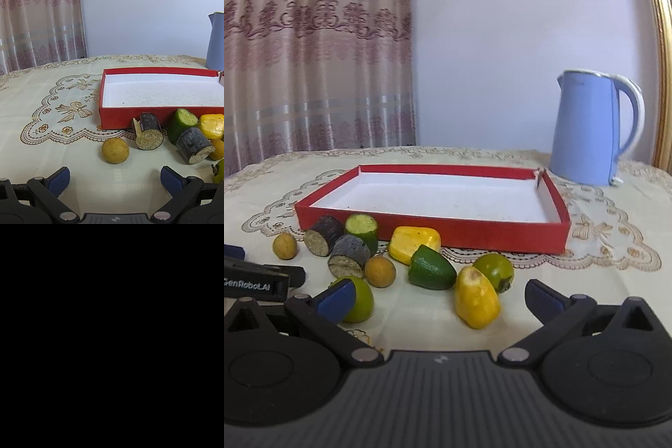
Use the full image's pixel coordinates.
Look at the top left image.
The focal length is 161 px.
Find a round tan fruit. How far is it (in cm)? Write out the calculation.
Location: (115, 150)
Opposite edges: (101, 150), (129, 150)
Size in pixels = 129 - 101 = 28 px
Real size ≈ 2.9 cm
Distance from the camera = focal length · real size / size in pixels = 161 · 2.9 / 28 = 16.7 cm
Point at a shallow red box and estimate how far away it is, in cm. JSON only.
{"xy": [174, 91], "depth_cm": 30.9}
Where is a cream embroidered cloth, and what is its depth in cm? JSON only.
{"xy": [20, 116], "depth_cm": 26.8}
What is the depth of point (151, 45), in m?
1.085
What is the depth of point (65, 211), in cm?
6.3
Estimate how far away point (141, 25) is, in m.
1.002
